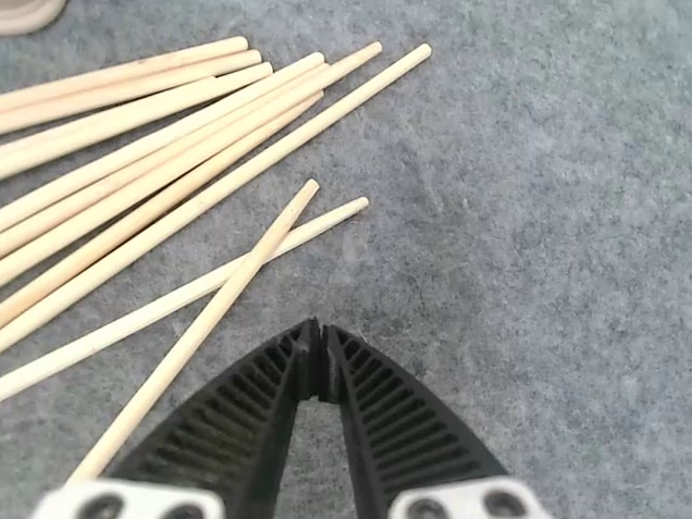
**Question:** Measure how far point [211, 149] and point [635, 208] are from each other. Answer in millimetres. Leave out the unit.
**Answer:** 178

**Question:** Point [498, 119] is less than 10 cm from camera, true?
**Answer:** nope

